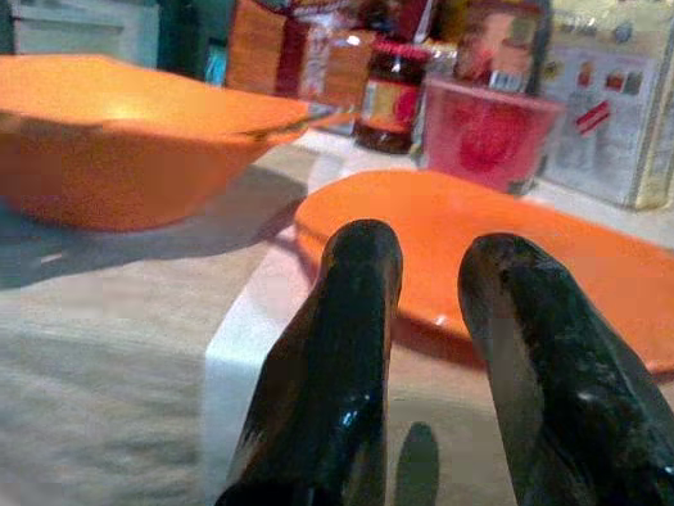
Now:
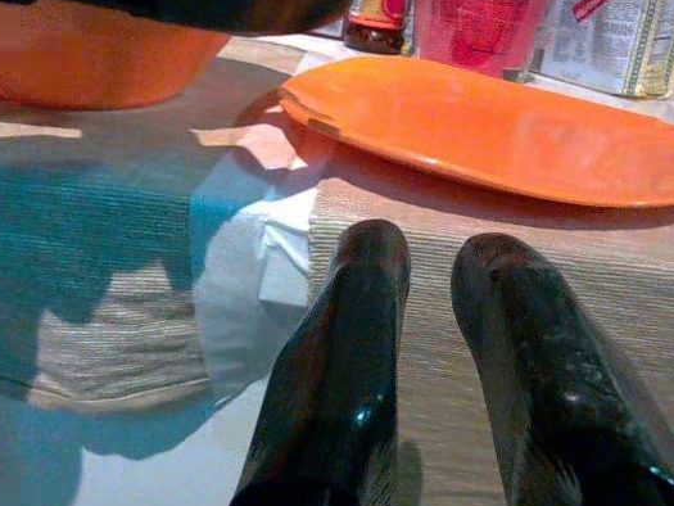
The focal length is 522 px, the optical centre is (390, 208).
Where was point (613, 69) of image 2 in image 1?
[615, 181]
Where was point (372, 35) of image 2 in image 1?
[383, 137]
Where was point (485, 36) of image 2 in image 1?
[492, 148]
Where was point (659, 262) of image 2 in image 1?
hidden
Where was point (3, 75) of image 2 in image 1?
[35, 205]
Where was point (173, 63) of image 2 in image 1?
[197, 194]
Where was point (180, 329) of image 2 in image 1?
[183, 474]
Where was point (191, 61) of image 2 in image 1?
[214, 190]
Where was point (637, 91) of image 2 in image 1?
[638, 203]
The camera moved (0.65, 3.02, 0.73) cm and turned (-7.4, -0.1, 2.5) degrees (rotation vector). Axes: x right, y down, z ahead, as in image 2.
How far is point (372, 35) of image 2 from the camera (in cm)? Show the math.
Same point in image 1: (383, 137)
Lens distortion: small
Without the rotation = (383, 137) rotated by (7.4, 0.1, -2.5) degrees = (379, 67)
Parallax in y = 67 - 35 = 32 px
Pixels from centre = 67 - 208 = -141 px
Depth = (focal length · move down - pixels from centre · move ahead) / parallax = (522 · 3.02 - (-141) · 0.73) / 32 = (1576.44 - (-102.93)) / 32 = 1679.37 / 32 = 52.5 cm
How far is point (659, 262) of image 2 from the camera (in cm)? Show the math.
Same point in image 1: hidden, so can't triangulate
Estimated depth ≈ 17.6 cm
